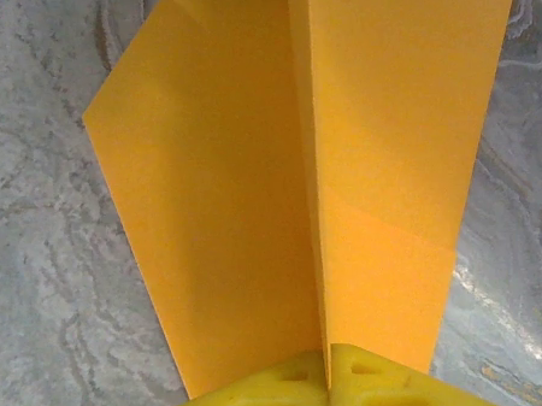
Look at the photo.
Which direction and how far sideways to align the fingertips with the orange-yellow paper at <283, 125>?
Relative to the jaws, the side-to-side position of the orange-yellow paper is 11 mm to the left.

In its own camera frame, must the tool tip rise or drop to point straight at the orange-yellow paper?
Pointing the TCP at the orange-yellow paper means moving it in the image up.

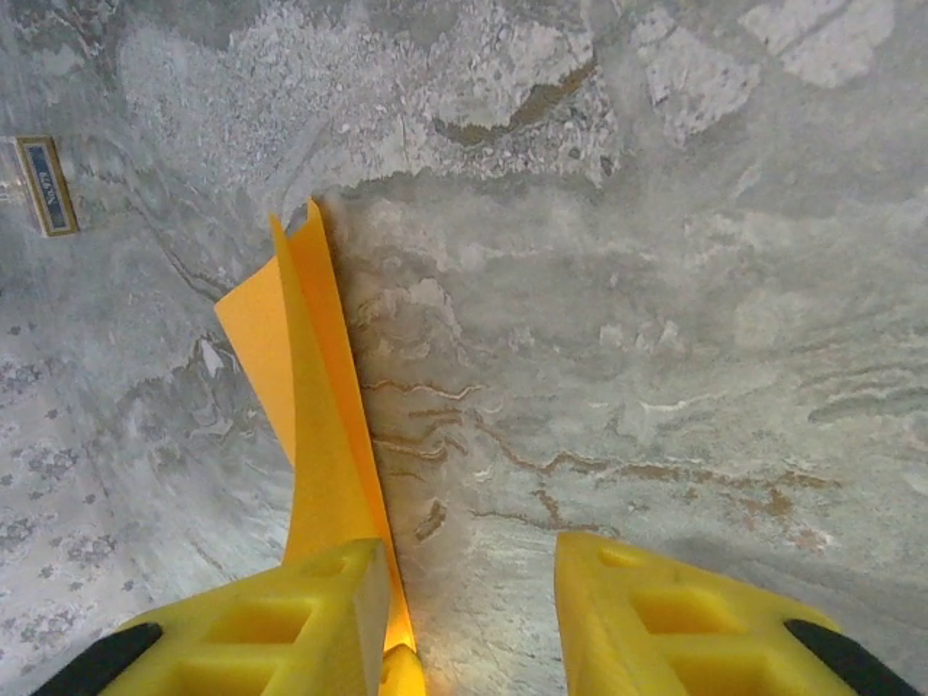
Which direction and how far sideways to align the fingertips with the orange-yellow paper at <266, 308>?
Relative to the jaws, the side-to-side position of the orange-yellow paper at <266, 308> is 72 mm to the left.

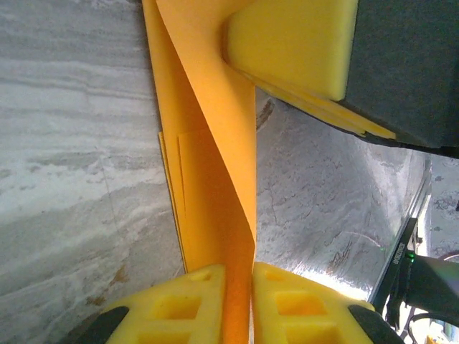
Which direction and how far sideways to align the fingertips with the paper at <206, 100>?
Relative to the jaws, the side-to-side position of the paper at <206, 100> is 10 mm to the left.

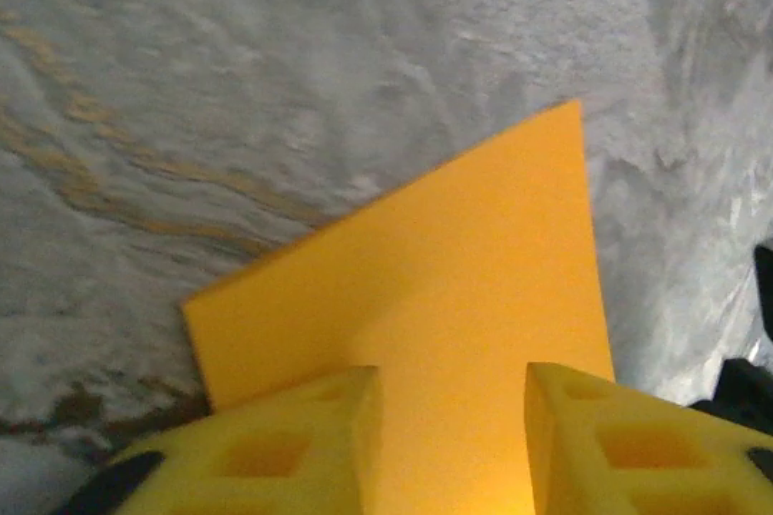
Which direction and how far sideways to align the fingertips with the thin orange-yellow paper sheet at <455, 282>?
Relative to the jaws, the side-to-side position of the thin orange-yellow paper sheet is 1 mm to the right.

